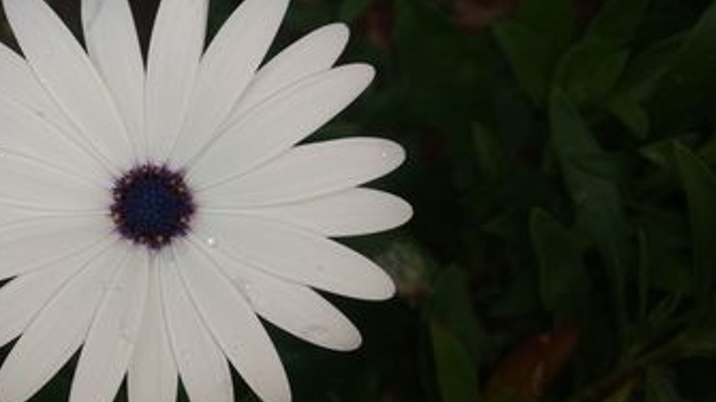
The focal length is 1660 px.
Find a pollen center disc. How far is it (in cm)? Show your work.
Location: (152, 206)
Opposite edges: (112, 191), (189, 219)
Apparent size = √((189 - 112)² + (219 - 191)²) = 82 px
Physical size ≈ 1.1 cm
Distance = focal length · physical size / apparent size = 1660 · 1.1 / 82 = 22.3 cm
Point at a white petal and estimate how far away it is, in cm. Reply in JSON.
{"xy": [176, 52], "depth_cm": 20.6}
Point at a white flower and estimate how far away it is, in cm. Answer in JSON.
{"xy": [148, 199], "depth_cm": 21.3}
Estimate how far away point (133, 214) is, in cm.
21.2
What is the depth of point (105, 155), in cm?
21.2
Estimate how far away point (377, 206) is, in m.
0.201
